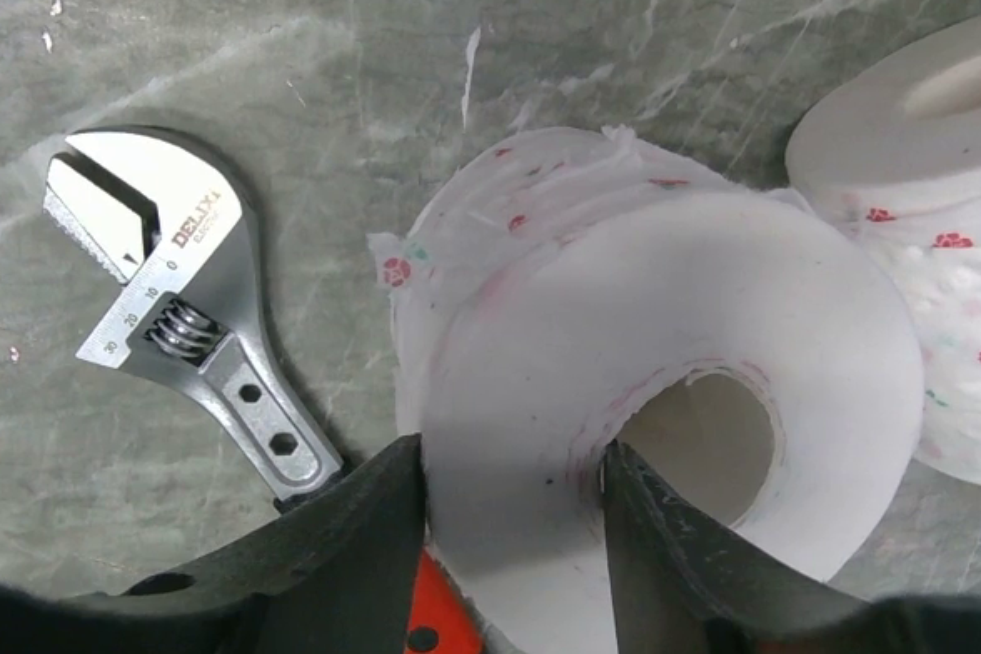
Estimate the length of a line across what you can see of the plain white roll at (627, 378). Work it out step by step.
Physical span ~ 9.4 cm
Edges: (427, 473), (872, 262)
Span in the image = sqrt((872 - 427)**2 + (473 - 262)**2) = 492 px
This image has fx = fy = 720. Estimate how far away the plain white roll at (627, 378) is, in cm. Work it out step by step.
Depth = focal length * physical span / span in the image = 720 * 9.4 / 492 = 13.8 cm
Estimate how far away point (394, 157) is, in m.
0.22
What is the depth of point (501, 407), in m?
0.13
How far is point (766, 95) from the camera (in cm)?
24.3
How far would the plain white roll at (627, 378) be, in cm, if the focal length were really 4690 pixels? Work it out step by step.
Depth = focal length * physical span / span in the image = 4690 * 9.4 / 492 = 89.6 cm
